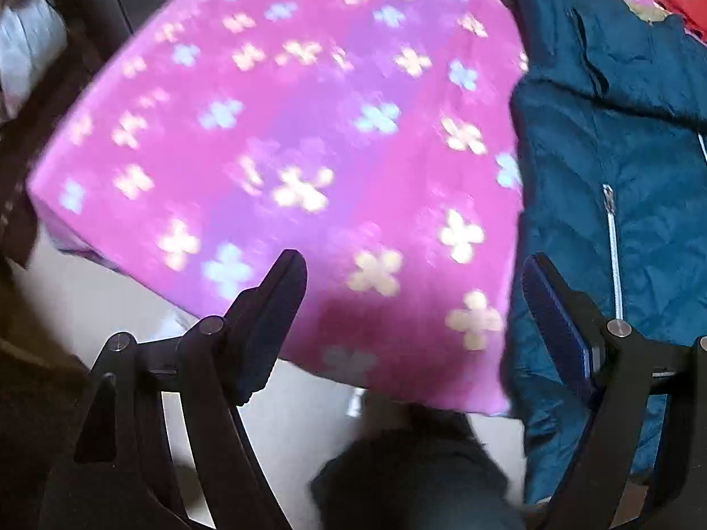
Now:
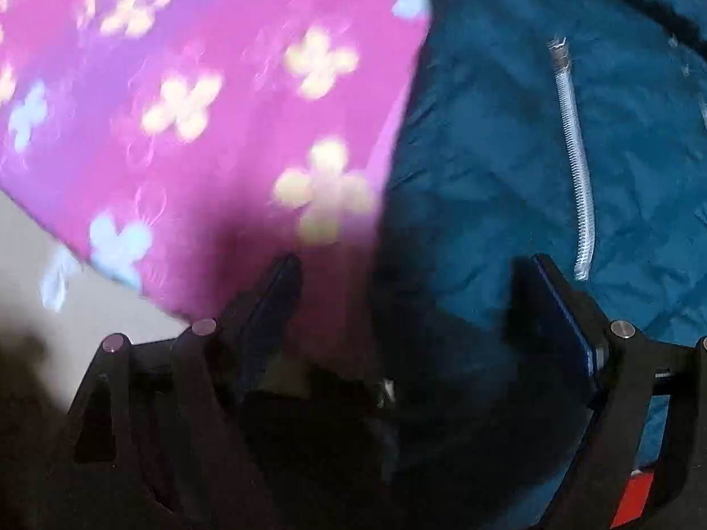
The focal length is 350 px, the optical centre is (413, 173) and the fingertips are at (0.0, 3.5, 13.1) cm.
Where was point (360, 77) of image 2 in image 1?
[485, 243]
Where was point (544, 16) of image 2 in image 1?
[598, 163]
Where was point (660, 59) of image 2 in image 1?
[685, 169]
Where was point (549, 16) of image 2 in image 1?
[602, 162]
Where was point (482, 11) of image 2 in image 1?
[555, 171]
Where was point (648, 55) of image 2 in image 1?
[675, 170]
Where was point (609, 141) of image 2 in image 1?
[638, 263]
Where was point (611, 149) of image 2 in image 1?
[638, 269]
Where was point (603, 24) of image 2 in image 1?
[641, 154]
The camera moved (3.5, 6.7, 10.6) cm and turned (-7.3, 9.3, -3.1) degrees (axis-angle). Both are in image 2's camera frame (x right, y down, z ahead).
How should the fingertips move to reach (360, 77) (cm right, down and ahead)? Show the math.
Match in image 1: (485, 243)
Lens distortion: small
Without the rotation = (485, 243) rotated by (7.3, -9.3, 3.1) degrees = (424, 199)
Disparity in y = 199 - 77 = 122 px
Pixels from centre = 199 - 173 = 26 px
Depth = (focal length · move down - pixels from centre · move ahead) / disparity = (350 · 6.7 - 26 · 10.6) / 122 = (2345 - 275.6) / 122 = 2069.4 / 122 = 17.0 cm
Right of the camera ≈ -2.6 cm
Down from the camera ≈ -4.8 cm
From the fingertips = (right, down, depth) - fingertips = (-2.6, -4.8, 17.0) - (0.0, 3.5, 13.1) = (-2.6, -8.3, 3.9) cm
Between the fingers? no
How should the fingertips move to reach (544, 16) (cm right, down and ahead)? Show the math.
Match in image 1: (598, 163)
Lens distortion: too large to triangulate
Estimated depth ≈ 19.8 cm
Right of the camera ≈ 8.4 cm
Down from the camera ≈ -10.1 cm
From the fingertips = (right, down, depth) - fingertips = (8.4, -10.1, 19.8) - (0.0, 3.5, 13.1) = (8.4, -13.6, 6.7) cm
Between the fingers? no
